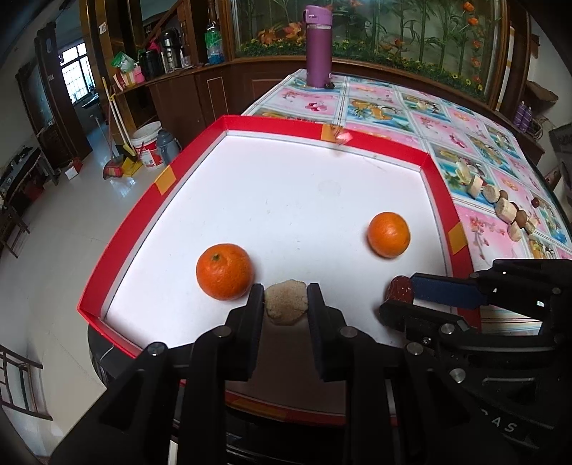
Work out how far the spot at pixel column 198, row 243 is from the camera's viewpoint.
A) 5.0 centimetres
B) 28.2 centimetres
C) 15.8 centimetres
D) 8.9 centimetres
C
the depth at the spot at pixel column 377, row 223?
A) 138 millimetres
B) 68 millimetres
A
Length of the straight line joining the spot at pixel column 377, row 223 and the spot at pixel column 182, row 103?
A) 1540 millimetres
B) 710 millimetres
A
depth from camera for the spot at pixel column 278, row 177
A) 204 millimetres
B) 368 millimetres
A
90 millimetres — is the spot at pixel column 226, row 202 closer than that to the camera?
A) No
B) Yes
A
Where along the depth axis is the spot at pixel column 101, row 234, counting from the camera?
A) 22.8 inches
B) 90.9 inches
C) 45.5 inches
C
